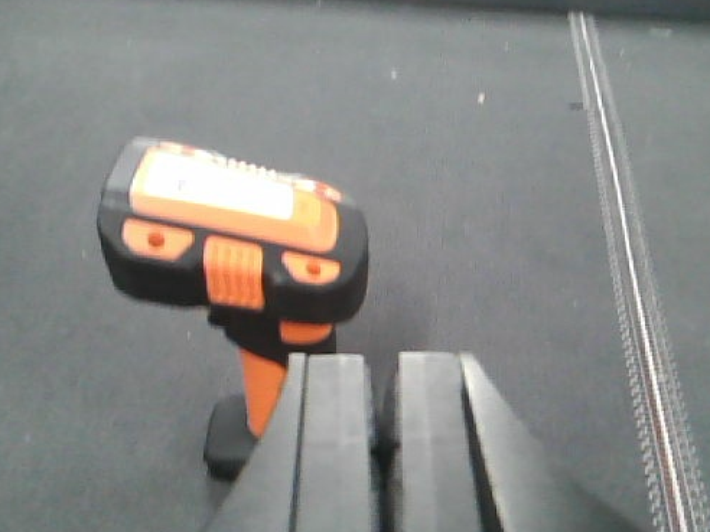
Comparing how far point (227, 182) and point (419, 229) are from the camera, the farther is point (419, 229).
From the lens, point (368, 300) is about 0.483 m away.
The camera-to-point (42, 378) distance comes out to 0.439 m.
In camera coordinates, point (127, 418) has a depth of 0.417 m.
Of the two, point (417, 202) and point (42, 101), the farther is point (42, 101).
